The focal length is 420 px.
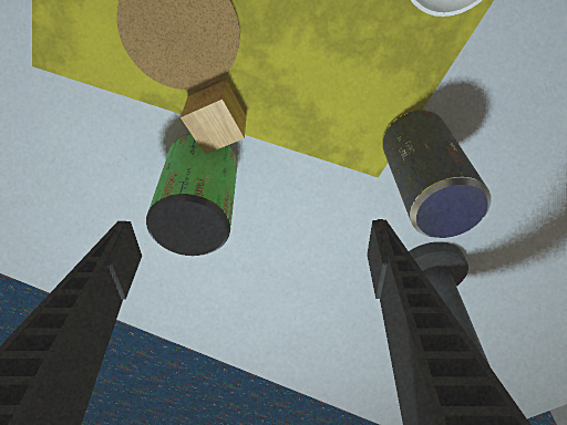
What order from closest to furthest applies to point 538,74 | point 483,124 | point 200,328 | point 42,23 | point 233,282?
1. point 42,23
2. point 538,74
3. point 483,124
4. point 233,282
5. point 200,328

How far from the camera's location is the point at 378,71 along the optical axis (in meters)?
0.389

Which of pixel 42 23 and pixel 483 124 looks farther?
pixel 483 124

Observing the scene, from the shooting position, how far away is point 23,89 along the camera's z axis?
39.3cm

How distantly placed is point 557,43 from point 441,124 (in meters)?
0.122

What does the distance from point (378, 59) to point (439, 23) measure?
0.189 feet

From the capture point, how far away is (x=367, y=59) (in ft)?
1.252

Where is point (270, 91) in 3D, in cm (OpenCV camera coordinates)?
(-1.2, -11.7, 40.0)

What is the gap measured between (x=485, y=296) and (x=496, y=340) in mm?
133

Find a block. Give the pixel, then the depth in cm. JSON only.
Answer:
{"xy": [214, 117], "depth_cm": 37.0}

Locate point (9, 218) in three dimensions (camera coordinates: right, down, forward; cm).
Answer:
(-32.8, 0.7, 49.6)

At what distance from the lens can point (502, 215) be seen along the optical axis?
0.512 metres

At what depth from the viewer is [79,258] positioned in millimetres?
544

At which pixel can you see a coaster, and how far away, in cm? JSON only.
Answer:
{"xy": [179, 39], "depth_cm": 36.2}

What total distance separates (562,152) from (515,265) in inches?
7.22

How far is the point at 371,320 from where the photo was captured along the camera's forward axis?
64.9 centimetres

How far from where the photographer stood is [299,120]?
42.0 cm

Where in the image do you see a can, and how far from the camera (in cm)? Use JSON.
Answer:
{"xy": [194, 199], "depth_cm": 34.6}

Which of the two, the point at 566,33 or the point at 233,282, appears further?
the point at 233,282

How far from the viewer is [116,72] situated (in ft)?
1.260
